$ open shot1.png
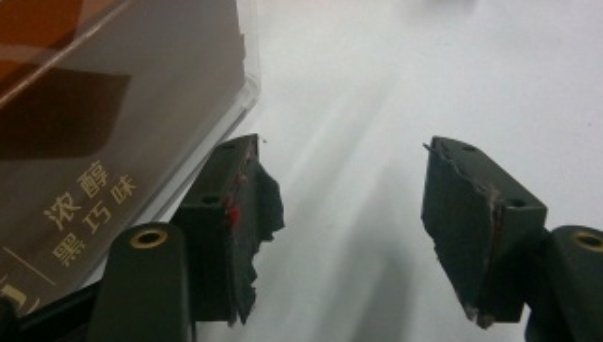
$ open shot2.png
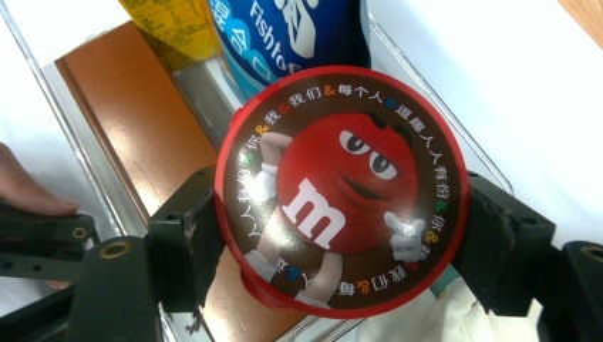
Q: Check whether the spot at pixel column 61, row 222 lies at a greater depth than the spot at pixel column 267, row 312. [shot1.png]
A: No.
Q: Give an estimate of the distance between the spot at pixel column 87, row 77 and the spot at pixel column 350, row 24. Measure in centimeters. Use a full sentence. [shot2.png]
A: Measured point to point, the spot at pixel column 87, row 77 and the spot at pixel column 350, row 24 are 15.7 centimetres apart.
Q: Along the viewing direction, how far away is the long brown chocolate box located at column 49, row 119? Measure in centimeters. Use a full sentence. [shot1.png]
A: The distance between the lens and the long brown chocolate box located at column 49, row 119 is 7.5 centimetres.
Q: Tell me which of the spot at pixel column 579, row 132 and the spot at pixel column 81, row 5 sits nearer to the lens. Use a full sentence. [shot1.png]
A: Of the spot at pixel column 579, row 132 and the spot at pixel column 81, row 5, nearest the camera position is the spot at pixel column 81, row 5.
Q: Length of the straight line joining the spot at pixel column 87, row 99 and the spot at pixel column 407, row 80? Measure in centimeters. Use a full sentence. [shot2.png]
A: From the spot at pixel column 87, row 99 to the spot at pixel column 407, row 80 it is 20.9 centimetres.
